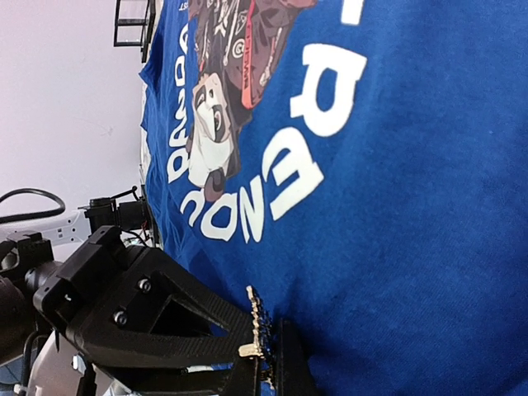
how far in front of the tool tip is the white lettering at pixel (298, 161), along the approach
about 2.9 cm
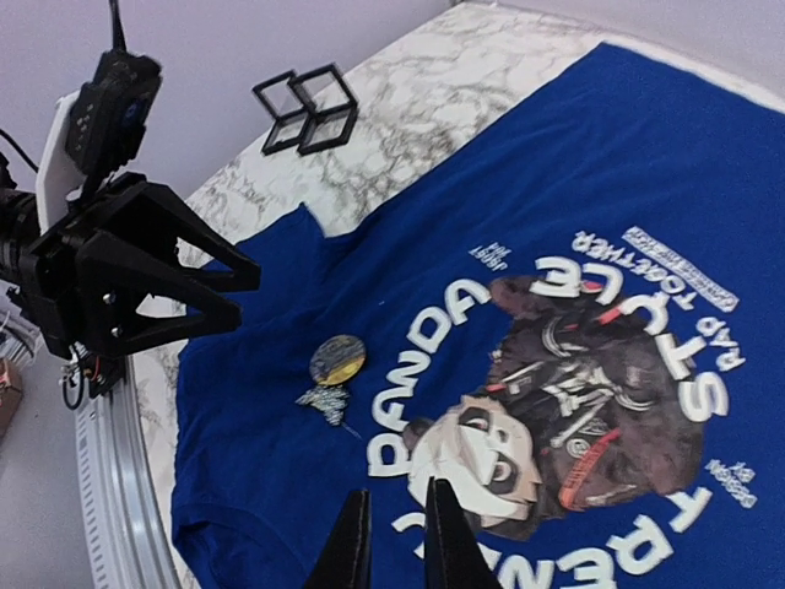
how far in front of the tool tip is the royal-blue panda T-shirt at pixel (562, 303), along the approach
about 16.8 cm
